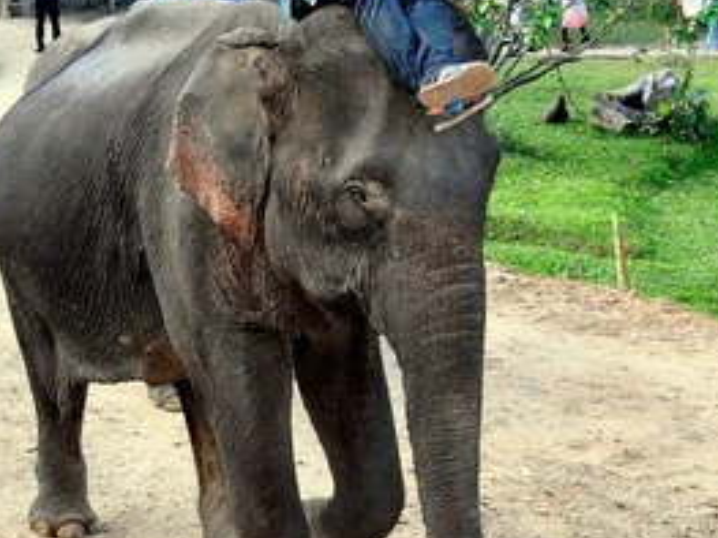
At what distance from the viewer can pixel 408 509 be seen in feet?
26.9

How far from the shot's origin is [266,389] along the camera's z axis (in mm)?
6238

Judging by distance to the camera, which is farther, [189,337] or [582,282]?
[582,282]

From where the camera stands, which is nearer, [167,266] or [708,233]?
[167,266]

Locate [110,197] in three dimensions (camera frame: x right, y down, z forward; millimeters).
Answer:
(-921, -263, 7017)

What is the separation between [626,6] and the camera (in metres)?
17.1

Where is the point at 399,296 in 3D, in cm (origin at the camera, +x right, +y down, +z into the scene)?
(12, 8, 545)

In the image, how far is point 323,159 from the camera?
5.67m

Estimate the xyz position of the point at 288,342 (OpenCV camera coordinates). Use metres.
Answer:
(-0.23, 0.24, 6.25)

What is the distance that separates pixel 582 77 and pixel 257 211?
64.5 feet

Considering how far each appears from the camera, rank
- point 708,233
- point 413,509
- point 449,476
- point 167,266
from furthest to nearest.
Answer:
point 708,233 > point 413,509 > point 167,266 > point 449,476

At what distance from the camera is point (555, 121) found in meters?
21.1

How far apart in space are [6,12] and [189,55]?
22710mm

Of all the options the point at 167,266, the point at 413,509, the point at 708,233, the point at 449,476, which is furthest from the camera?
the point at 708,233

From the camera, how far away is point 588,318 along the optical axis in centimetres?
1286

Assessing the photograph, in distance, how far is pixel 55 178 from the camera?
7245 mm

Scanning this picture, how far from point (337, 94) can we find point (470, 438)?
43.8 inches

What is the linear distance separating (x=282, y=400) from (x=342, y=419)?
0.32m

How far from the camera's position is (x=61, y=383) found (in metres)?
7.62

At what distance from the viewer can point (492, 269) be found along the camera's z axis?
46.2 feet

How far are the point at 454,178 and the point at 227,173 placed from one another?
857 mm

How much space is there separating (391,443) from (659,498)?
2548 mm

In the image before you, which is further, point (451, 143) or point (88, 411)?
point (88, 411)
